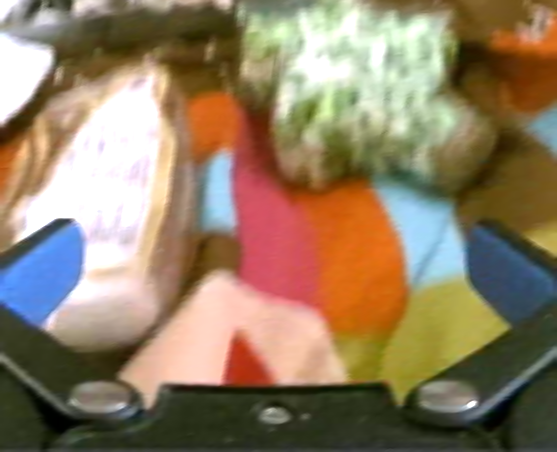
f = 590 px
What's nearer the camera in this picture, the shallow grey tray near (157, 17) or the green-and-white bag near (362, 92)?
green-and-white bag
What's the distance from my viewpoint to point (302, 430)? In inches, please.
2.3
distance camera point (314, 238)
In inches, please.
11.2
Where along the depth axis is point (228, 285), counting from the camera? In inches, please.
9.8
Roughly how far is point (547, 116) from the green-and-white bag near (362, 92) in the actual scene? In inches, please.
4.6
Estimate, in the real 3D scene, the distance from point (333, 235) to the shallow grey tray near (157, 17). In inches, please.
8.9
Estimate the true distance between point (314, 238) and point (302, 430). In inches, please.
8.9
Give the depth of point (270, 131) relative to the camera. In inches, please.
13.5
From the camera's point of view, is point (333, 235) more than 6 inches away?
yes
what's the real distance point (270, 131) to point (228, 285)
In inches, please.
4.9
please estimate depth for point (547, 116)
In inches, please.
12.6
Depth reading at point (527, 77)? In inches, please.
13.3
